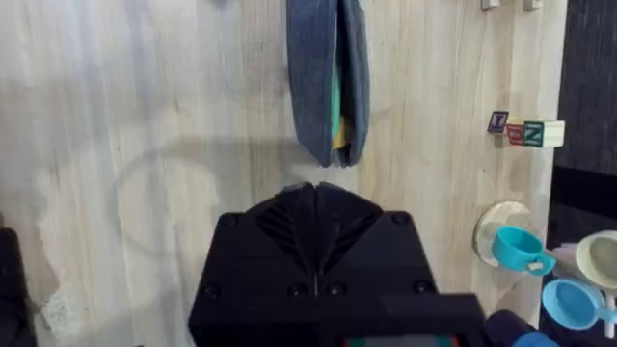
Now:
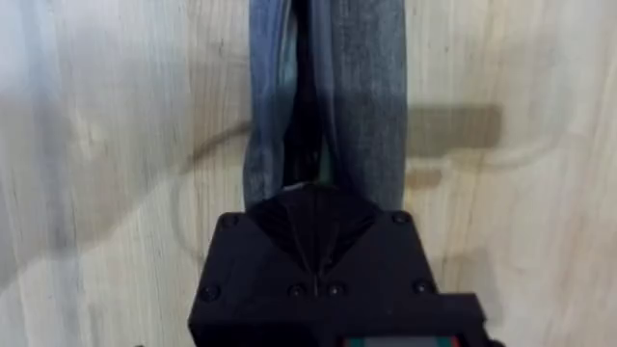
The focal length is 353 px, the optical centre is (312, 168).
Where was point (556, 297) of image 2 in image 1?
[448, 174]
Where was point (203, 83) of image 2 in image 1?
[252, 68]
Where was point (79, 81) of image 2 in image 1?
[170, 70]
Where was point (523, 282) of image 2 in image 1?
[432, 169]
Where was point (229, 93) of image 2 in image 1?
[268, 74]
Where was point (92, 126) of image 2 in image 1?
[178, 99]
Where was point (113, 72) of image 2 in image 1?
[193, 63]
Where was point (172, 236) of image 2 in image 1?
[234, 167]
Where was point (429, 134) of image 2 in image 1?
[377, 91]
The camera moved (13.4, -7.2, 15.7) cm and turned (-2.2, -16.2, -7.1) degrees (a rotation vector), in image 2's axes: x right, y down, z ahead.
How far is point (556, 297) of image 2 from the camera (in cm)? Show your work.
Match in image 1: (448, 174)
Lens distortion: small
Without the rotation = (448, 174) rotated by (2.2, 16.2, 7.1) degrees = (579, 187)
Shift in y = 187 − 297 = -110 px
Pixels from centre = 187 − 168 = 19 px
Depth = (focal length × move down − pixels from centre × move ahead) / shift = (353 × (-7.2) − 19 × 15.7) / (-110) = (-2541.6 − 298.3) / (-110) = -2839.9 / (-110) = 25.8 cm
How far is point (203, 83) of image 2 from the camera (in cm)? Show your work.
Match in image 1: (252, 68)
Lens distortion: small
Without the rotation = (252, 68) rotated by (2.2, 16.2, 7.1) degrees = (366, 53)
Shift in x = 366 − 203 = 163 px
Pixels from centre = 366 − 312 = 54 px
Depth = (focal length × move right − pixels from centre × move ahead) / shift = (353 × 13.4 − 54 × 15.7) / 163 = (4730.2 − 847.8) / 163 = 3882.4 / 163 = 23.8 cm
